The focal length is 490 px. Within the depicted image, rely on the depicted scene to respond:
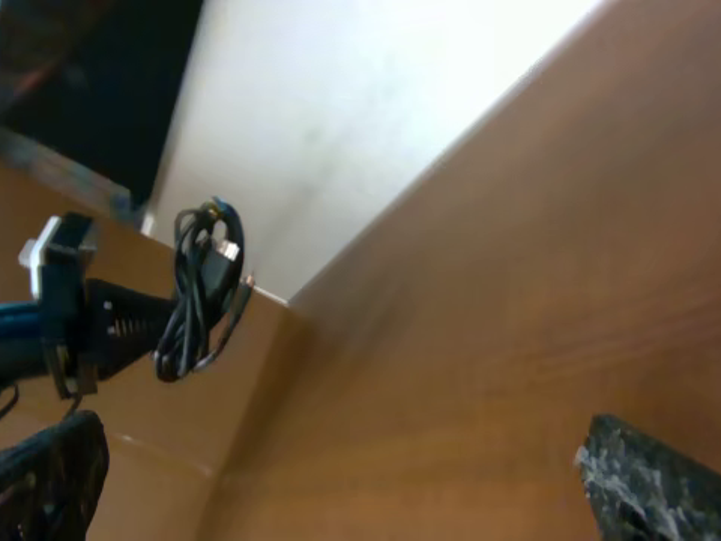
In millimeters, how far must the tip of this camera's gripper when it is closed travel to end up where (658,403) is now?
220

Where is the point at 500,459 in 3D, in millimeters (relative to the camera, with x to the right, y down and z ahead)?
(93, 124, 324)

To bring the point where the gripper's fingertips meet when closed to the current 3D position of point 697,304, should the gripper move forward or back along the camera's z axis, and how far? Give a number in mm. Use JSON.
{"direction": "forward", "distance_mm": 161}

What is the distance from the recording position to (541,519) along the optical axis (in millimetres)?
276

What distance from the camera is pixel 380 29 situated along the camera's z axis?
0.592 meters

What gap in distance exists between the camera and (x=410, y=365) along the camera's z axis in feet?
1.618

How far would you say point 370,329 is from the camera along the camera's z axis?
63.6 cm

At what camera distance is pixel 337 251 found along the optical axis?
0.970 meters

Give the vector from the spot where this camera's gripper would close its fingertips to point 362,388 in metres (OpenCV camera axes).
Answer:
(0.005, 0.103, 0.474)

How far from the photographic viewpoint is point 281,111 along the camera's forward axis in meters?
0.729

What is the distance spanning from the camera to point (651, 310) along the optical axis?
28.0 centimetres

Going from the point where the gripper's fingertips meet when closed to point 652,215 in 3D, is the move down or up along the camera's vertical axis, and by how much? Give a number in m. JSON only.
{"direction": "up", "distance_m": 0.069}

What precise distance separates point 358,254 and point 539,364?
0.541 metres

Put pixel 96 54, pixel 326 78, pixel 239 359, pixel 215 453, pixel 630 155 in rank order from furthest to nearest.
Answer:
1. pixel 239 359
2. pixel 215 453
3. pixel 96 54
4. pixel 326 78
5. pixel 630 155

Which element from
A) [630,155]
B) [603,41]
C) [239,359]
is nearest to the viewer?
[630,155]

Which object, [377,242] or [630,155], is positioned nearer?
[630,155]

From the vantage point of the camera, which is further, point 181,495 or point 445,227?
point 181,495

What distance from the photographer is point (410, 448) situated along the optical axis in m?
0.421

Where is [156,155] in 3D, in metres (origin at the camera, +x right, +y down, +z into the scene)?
(-0.381, -0.215, 0.899)

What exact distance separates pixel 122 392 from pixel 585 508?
2.935 feet

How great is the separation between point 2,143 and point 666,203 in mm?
1192

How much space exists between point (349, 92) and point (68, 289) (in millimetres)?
470

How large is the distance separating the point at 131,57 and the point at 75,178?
425 millimetres

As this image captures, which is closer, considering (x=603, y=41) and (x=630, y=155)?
(x=630, y=155)

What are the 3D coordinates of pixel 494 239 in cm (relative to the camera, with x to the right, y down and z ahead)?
(12.8, -2.9, 46.9)

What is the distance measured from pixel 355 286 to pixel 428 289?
247mm

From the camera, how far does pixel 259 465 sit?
763 millimetres
